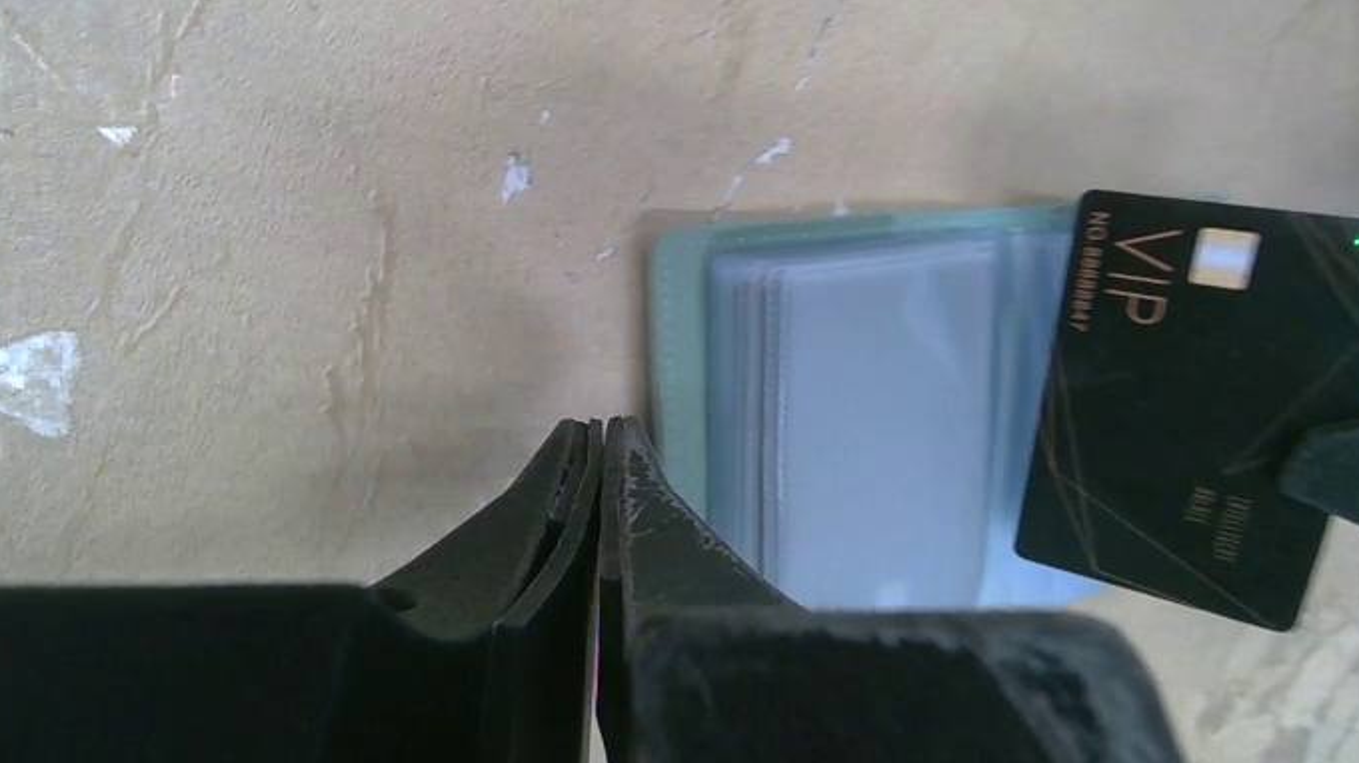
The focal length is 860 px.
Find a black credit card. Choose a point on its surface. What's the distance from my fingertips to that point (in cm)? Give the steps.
Where the fingertips would meet: pixel (603, 439), depth ≈ 14.8 cm
Black credit card: pixel (1232, 300), depth ≈ 16.0 cm
Ahead = object depth − fingertip depth = 16.0 − 14.8 = 1.2 cm
Right of the fingertips ≈ 11.7 cm
Down from the fingertips ≈ -2.4 cm
Total distance = √(ahead² + right² + down²) = √(1.2² + 11.7² + (-2.4)²) = 12.0 cm
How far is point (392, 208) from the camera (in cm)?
15.1
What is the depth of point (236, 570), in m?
0.152
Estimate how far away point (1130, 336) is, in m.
0.170
